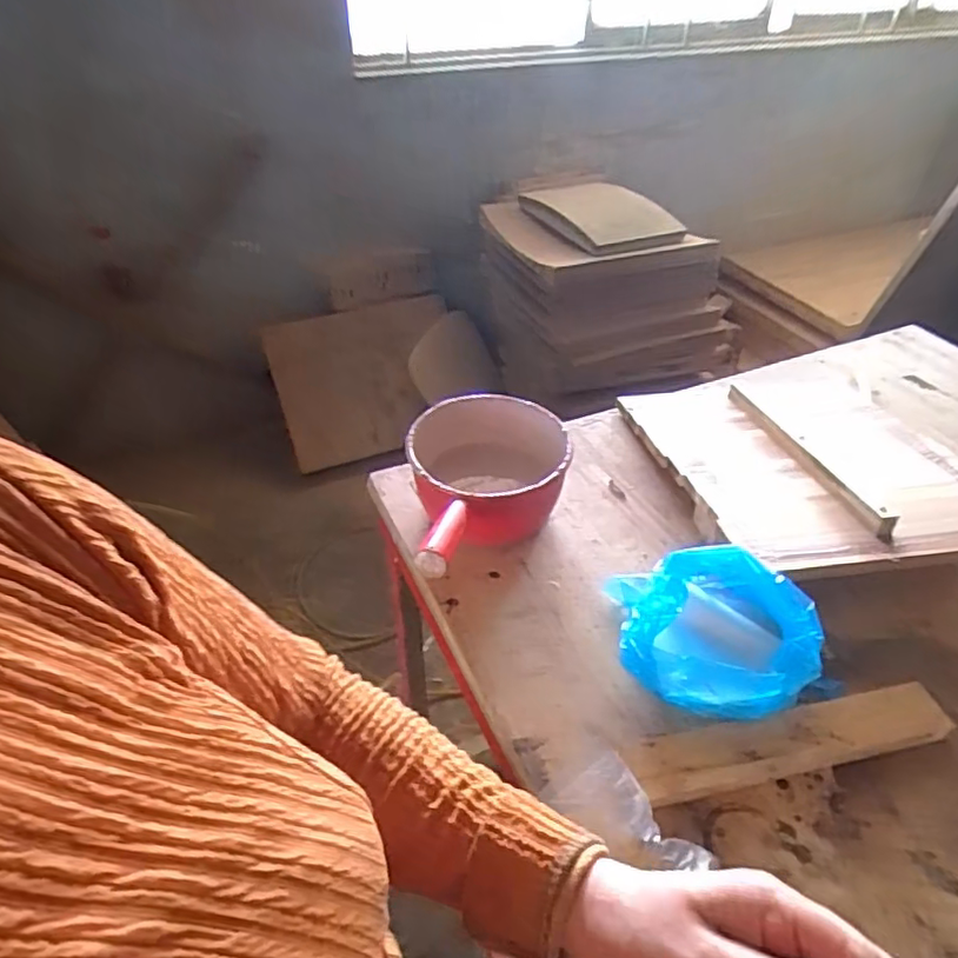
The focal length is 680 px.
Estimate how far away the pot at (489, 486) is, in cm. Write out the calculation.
Edges: (439, 402), (439, 578)
True size ≈ 20.1 cm
Apparent size = 578 - 402 = 176 px
Depth = focal length × true size / apparent size = 680 × 20.1 / 176 = 77.7 cm
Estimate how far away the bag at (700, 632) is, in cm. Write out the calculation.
Edges: (618, 633), (824, 632)
True size ≈ 20.0 cm
Apparent size = √((824 - 618)² + (633 - 632)²) = 206 px
Depth = focal length × true size / apparent size = 680 × 20.0 / 206 = 66.0 cm
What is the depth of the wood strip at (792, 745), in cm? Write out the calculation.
Edges: (636, 778), (940, 706)
True size ≈ 27.8 cm
Apparent size = √((940 - 636)² + (778 - 706)²) = 312 px
Depth = focal length × true size / apparent size = 680 × 27.8 / 312 = 60.6 cm
